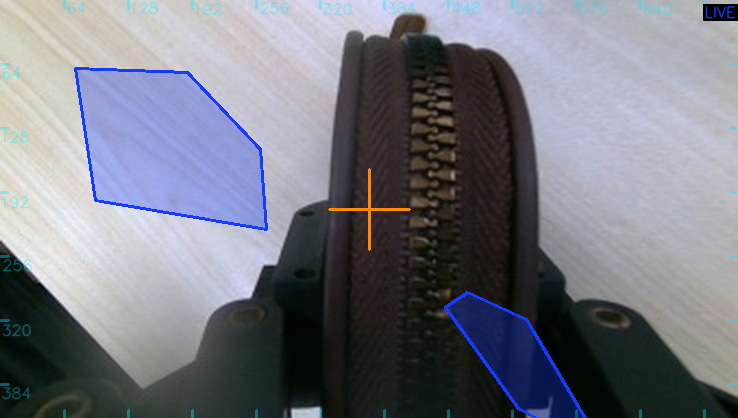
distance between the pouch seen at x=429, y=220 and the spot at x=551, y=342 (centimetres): 3.2
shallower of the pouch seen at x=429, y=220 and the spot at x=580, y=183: pouch seen at x=429, y=220
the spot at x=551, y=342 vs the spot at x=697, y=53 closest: spot at x=551, y=342
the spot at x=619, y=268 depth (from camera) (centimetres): 14.2
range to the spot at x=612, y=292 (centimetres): 14.3
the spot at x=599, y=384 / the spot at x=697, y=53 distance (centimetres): 11.3
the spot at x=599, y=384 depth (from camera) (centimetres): 6.1
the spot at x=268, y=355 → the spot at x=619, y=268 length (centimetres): 11.7
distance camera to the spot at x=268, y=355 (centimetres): 6.5
